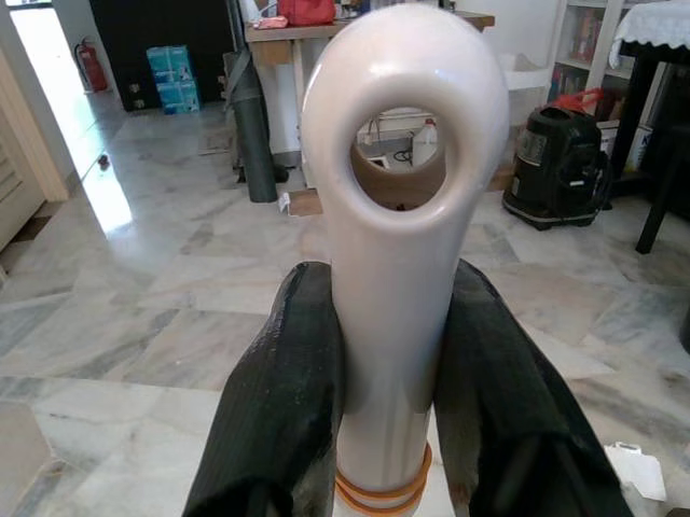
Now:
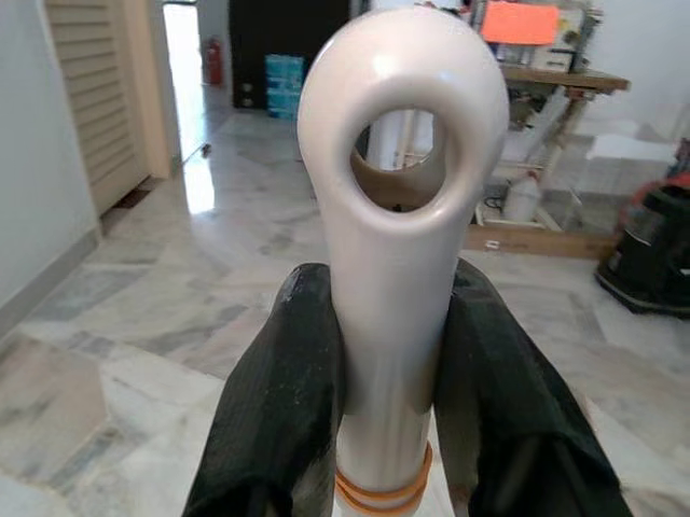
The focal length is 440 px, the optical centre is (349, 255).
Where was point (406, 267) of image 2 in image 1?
moved
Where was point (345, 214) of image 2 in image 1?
moved
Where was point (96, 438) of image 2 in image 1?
[43, 477]
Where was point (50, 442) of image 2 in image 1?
out of view
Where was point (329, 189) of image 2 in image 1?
moved
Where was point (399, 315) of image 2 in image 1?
moved
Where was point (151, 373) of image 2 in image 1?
[90, 398]
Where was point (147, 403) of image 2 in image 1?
[91, 428]
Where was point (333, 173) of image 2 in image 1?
moved
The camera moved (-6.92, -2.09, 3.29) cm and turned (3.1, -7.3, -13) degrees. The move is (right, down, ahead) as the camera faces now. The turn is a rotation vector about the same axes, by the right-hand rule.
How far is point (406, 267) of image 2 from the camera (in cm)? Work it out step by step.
Same point in image 1: it moved, so can't triangulate
Depth ≈ 6.5 cm
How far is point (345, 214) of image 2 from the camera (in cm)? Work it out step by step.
Same point in image 1: it moved, so can't triangulate
Depth ≈ 6.3 cm
